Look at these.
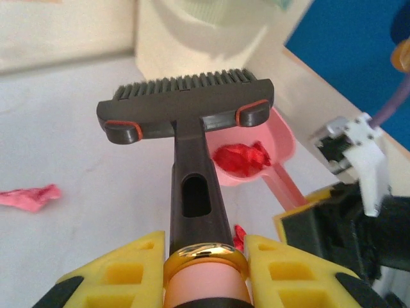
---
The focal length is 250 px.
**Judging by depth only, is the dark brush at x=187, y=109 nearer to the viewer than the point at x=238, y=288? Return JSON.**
{"value": false}

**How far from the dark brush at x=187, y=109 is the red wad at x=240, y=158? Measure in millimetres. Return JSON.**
{"value_mm": 104}

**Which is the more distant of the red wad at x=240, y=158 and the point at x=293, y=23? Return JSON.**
{"value": "point at x=293, y=23"}

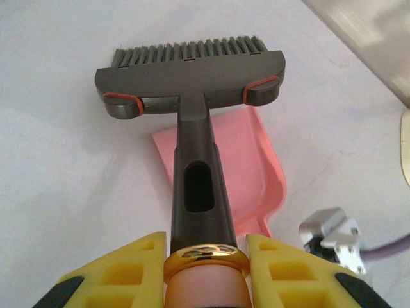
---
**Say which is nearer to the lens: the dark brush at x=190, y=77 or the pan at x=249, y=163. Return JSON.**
{"value": "dark brush"}

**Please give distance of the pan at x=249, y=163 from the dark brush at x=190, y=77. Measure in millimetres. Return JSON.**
{"value_mm": 167}

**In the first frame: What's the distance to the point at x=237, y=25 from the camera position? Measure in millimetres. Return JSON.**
{"value_mm": 403}

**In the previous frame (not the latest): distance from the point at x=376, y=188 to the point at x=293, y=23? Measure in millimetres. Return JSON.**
{"value_mm": 521}

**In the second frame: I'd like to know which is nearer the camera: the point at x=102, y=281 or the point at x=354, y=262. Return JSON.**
{"value": "point at x=102, y=281"}

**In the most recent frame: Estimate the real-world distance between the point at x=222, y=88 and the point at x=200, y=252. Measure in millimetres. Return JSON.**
{"value_mm": 116}

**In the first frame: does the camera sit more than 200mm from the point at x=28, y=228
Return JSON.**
{"value": true}

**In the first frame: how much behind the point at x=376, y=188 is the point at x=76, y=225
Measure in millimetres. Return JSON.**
{"value_mm": 159}

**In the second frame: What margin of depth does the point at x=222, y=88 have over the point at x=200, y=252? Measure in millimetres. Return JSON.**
{"value_mm": 89}

